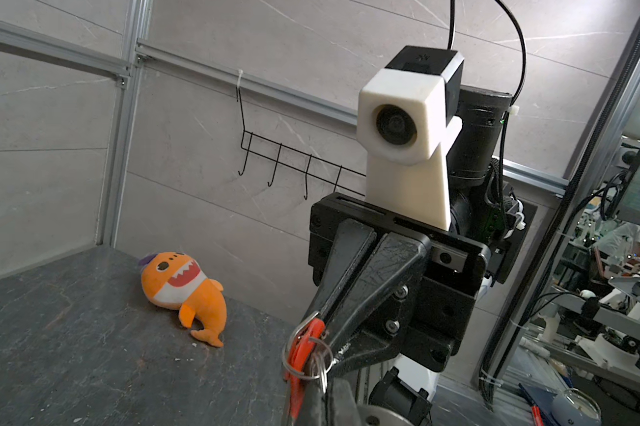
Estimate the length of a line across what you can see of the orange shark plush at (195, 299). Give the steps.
Actual span: about 21.4 cm
Edge pixels: (144, 257), (224, 323)
Span in pixels = sqrt((224 - 144)^2 + (323 - 257)^2) = 104 px
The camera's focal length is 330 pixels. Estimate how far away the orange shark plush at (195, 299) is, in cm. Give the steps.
Depth = focal length * actual span / span in pixels = 330 * 21.4 / 104 = 67.9 cm
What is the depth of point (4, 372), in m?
0.47
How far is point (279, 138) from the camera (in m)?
0.78
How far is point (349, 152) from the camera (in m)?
0.75
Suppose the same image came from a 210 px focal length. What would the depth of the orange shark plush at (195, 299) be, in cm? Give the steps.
Depth = focal length * actual span / span in pixels = 210 * 21.4 / 104 = 43.2 cm
